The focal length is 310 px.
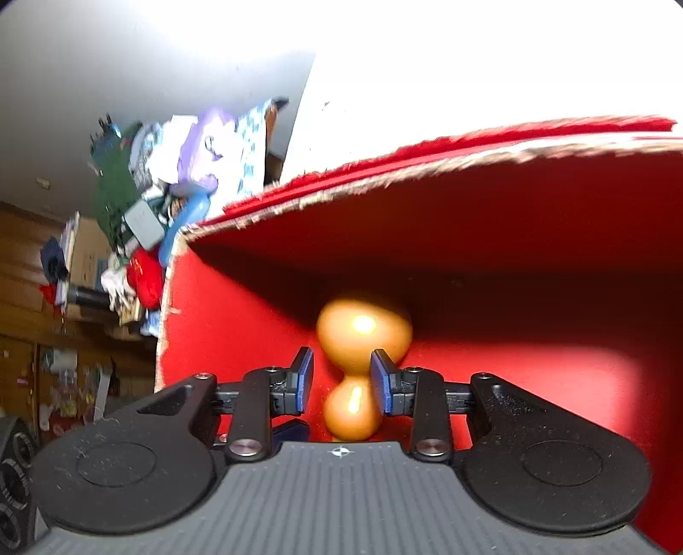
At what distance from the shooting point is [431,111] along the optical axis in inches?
9.97

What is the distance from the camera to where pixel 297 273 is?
0.267 m

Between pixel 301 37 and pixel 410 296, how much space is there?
0.462 m

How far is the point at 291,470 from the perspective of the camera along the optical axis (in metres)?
0.050

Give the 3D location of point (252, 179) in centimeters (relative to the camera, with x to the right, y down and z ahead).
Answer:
(-13.4, -14.6, 45.1)

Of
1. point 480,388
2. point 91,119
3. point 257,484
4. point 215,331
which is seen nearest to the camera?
point 257,484

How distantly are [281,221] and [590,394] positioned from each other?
19.5 centimetres

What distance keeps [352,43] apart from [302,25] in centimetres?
10.7

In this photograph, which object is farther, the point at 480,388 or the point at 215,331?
the point at 215,331

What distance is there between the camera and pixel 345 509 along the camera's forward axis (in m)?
0.041

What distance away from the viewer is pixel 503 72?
213 mm

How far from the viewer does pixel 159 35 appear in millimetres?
378

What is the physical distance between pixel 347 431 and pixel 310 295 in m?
0.143

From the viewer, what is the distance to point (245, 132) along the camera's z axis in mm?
496

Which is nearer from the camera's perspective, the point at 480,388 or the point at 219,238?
the point at 480,388

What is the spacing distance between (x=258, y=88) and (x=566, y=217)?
0.623 meters

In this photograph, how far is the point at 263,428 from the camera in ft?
0.210

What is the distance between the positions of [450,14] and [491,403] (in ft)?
1.316

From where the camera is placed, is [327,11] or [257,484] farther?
[327,11]

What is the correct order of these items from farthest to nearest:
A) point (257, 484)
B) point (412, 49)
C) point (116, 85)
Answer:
point (116, 85), point (412, 49), point (257, 484)

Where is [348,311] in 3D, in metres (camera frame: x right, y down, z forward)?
(0.003, 0.020, 0.180)

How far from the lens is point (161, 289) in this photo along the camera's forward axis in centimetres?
54.5

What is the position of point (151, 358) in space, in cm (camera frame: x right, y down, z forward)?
(-152.6, 65.4, 215.8)
